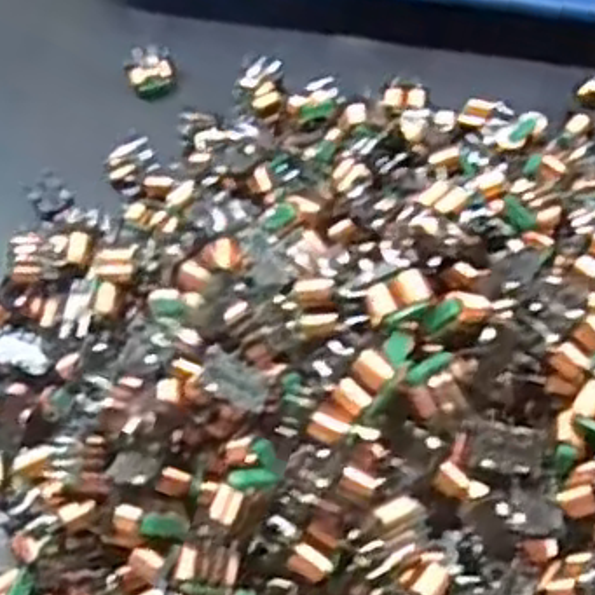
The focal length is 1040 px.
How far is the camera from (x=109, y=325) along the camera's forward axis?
380 mm

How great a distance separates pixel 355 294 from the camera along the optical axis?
0.33 metres

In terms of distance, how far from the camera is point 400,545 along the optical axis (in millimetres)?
292

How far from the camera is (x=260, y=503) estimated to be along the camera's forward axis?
316 mm

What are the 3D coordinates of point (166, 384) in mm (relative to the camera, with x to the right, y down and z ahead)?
(-41, 27, 331)

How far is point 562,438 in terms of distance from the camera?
0.31 metres

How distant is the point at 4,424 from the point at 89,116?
324 mm

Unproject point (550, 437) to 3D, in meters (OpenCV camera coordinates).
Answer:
(0.076, 0.042, 0.308)

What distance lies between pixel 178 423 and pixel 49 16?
0.40 metres

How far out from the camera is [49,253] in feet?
1.36

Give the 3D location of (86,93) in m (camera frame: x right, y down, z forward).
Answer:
(-0.133, -0.129, 0.662)

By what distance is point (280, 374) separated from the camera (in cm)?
32.6

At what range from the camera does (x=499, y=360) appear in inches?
12.27

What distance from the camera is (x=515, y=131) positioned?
453 millimetres

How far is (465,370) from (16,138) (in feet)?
1.38

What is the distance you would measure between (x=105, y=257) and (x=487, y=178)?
0.14 meters
